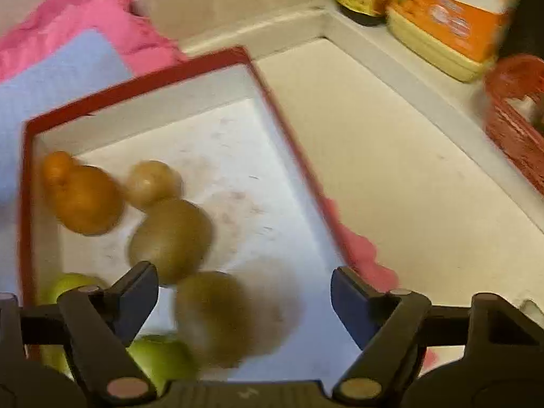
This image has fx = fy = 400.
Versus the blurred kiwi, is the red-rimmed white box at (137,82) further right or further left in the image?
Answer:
left
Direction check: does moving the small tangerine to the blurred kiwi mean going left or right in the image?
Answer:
right
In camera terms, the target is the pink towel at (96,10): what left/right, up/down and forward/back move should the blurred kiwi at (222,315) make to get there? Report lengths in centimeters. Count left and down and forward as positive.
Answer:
+17.8, -29.9, +22.1
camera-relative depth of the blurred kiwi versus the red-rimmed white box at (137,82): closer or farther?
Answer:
closer
